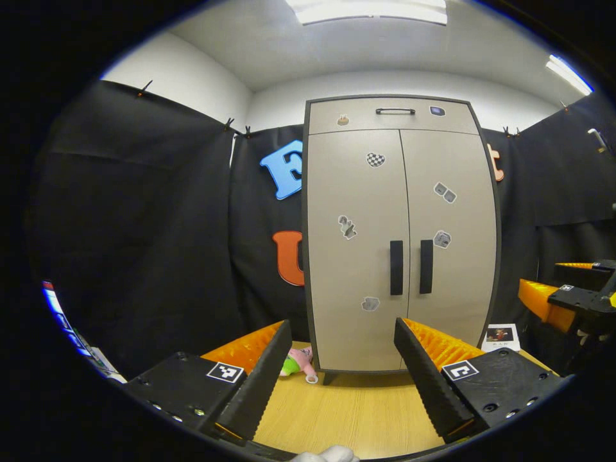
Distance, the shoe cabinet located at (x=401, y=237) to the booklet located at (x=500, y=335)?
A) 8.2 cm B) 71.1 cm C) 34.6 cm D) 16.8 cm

B

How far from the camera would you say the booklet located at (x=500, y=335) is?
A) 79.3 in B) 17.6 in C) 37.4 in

B

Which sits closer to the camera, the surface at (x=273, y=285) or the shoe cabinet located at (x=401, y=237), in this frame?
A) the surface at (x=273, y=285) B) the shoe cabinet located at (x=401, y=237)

B

